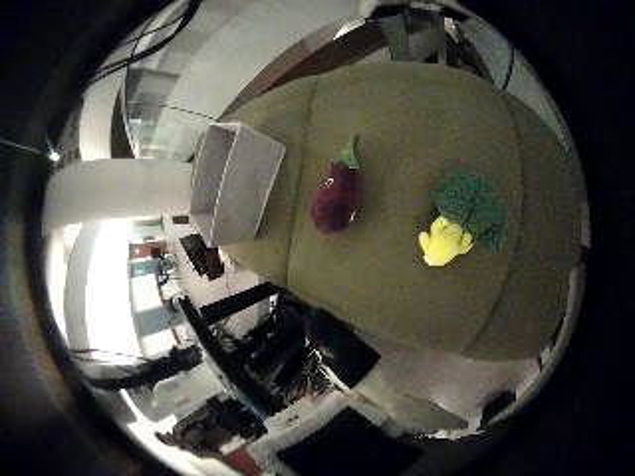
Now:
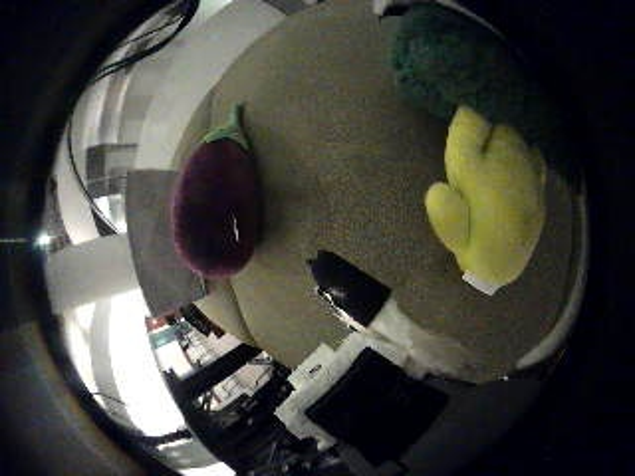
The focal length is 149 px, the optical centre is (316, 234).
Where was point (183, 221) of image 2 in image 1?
[337, 205]
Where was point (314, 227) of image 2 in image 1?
[375, 224]
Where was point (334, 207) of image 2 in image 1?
[387, 220]
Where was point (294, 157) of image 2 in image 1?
[378, 190]
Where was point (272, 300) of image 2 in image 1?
[329, 253]
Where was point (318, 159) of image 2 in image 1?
[389, 197]
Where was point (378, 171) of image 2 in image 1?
[410, 215]
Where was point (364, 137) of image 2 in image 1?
[411, 199]
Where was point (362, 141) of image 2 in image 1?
[409, 200]
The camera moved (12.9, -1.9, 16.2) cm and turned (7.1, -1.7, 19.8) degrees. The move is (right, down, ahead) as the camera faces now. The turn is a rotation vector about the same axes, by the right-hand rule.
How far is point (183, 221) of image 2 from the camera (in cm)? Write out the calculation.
In image 1: (337, 205)
Lens distortion: too large to triangulate
Depth ≈ 8.8 cm
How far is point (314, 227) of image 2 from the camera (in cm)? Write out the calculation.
In image 1: (375, 224)
Lens distortion: small
With the camera's turn undone = (375, 224) rotated by (-7.1, 1.7, -19.8) degrees = (376, 222)
Shift in x = 376 - 314 = 62 px
Pixels from centre = 376 - 316 = 60 px
Depth = (focal length × move right - pixels from centre × move ahead) / shift = (149 × 12.9 - 60 × 16.2) / 62 = (1922.1 - 972) / 62 = 950.1 / 62 = 15.3 cm
